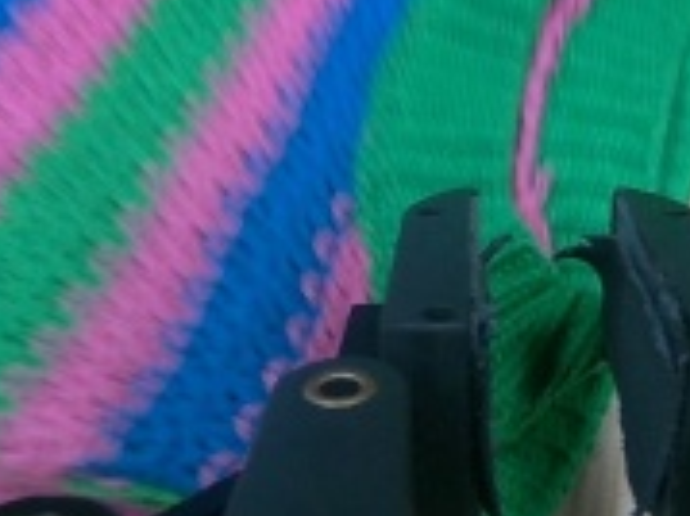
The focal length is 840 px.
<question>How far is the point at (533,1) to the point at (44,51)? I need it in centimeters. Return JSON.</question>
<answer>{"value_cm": 8.4}</answer>
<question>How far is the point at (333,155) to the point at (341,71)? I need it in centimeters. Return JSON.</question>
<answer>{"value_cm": 1.7}</answer>
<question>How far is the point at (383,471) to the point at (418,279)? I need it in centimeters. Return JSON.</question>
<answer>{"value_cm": 2.6}</answer>
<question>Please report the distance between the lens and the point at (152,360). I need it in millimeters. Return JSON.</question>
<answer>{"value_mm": 116}</answer>
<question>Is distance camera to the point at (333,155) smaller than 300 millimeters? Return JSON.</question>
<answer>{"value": true}</answer>
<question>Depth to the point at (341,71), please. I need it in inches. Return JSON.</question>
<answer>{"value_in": 5.6}</answer>
